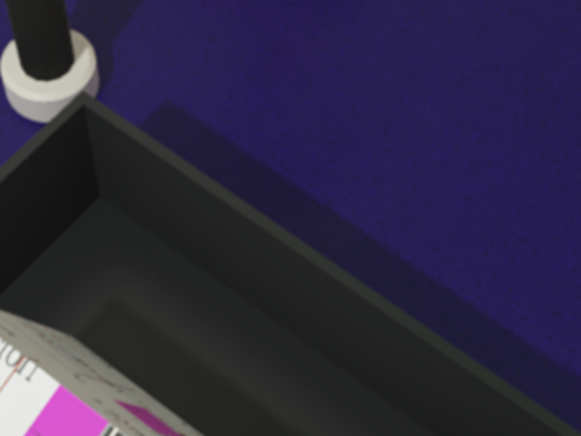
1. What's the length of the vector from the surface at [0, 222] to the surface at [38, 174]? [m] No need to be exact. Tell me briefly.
approx 0.04 metres
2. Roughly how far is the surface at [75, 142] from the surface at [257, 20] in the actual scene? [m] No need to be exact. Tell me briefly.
Roughly 0.23 metres.
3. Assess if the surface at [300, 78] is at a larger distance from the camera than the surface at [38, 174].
yes
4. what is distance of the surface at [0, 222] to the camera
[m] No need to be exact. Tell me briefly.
1.03 metres.
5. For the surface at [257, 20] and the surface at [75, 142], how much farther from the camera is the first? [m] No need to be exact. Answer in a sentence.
It's 0.17 metres deeper.
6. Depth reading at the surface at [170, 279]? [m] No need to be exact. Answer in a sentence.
It's 1.09 metres away.
